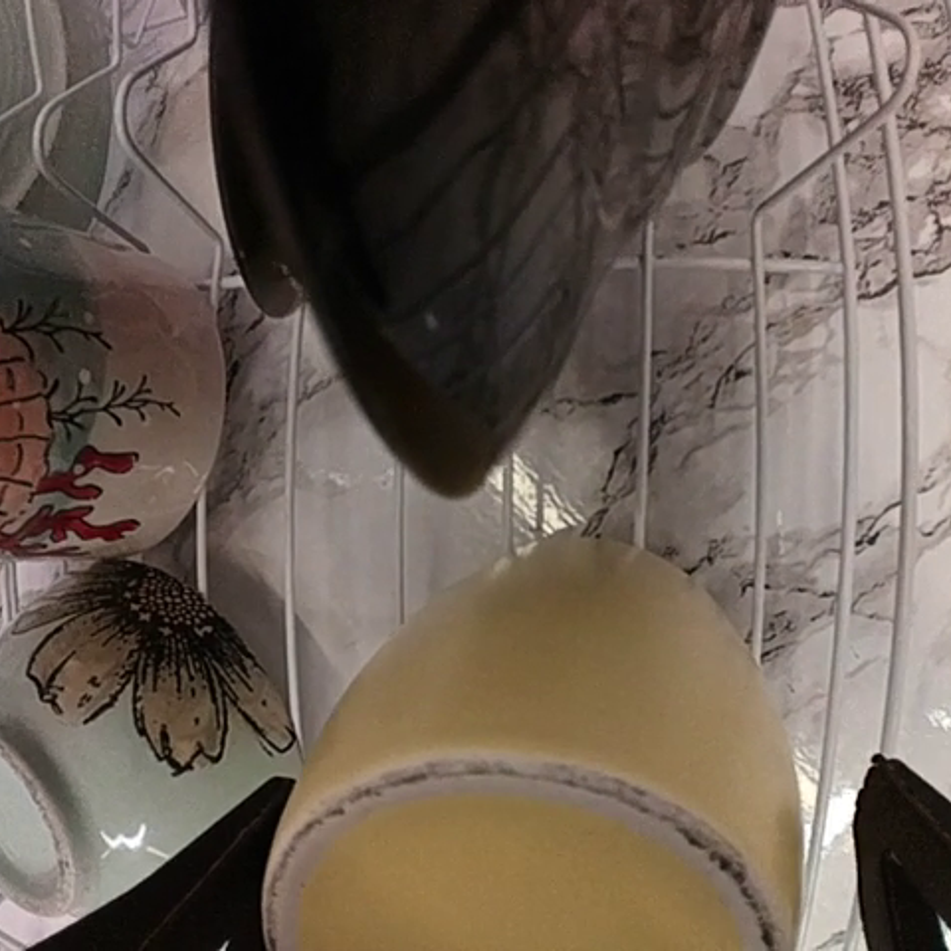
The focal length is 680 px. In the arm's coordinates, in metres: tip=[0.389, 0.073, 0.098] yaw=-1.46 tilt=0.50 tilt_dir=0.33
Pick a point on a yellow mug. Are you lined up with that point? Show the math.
Yellow mug: pixel (549, 763)
Going straight down, the gripper lands at: (614, 667)
Offset right in the image ≈ 0.002 m
Offset up in the image ≈ 0.023 m (measured in the arm's xy plane; from this camera angle, the point appears below the landing spot)
Image right, in the arm's axes = (cos(yaw), sin(yaw)) = (cos(-1.46), sin(-1.46)) = (0.111, -0.994)
Image up, in the arm's axes = (-sin(yaw), cos(yaw)) = (0.994, 0.111)
Move = offset right · image right + offset up · image up = 0.002 · (0.111, -0.994) + 0.023 · (0.994, 0.111) = (0.023, 0.001) m
New position = tip + move = (0.389, 0.073) + (0.023, 0.001) = (0.412, 0.074) m
Distance to move = √(0.023² + 0.001²) = 0.023 m
Lined up (within 0.02 m)? 0.023 ≥ 0.02, so no
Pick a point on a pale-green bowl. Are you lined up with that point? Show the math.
Pale-green bowl: pixel (102, 724)
Going straight down, the gripper lands at: (614, 667)
Offset right in the image ≈ -0.113 m
Offset up in the image ≈ -0.006 m
Image right, in the arm's axes = (cos(yaw), sin(yaw)) = (cos(-1.46), sin(-1.46)) = (0.111, -0.994)
Image up, in the arm's axes = (-sin(yaw), cos(yaw)) = (0.994, 0.111)
Move = offset right · image right + offset up · image up = -0.113 · (0.111, -0.994) + (-0.006) · (0.994, 0.111) = (-0.019, 0.112) m
New position = tip + move = (0.389, 0.073) + (-0.019, 0.112) = (0.370, 0.185) m
Distance to move = √((-0.019)² + 0.112²) = 0.114 m
Lined up (within 0.02 m)? 0.114 ≥ 0.02, so no
